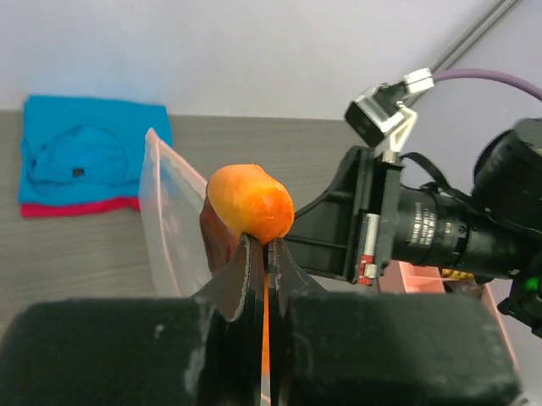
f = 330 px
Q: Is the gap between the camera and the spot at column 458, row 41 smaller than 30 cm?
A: No.
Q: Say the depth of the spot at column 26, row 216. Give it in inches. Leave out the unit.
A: 20.0
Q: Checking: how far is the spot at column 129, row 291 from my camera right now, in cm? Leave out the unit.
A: 51.7
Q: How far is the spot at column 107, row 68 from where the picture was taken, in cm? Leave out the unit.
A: 56.4
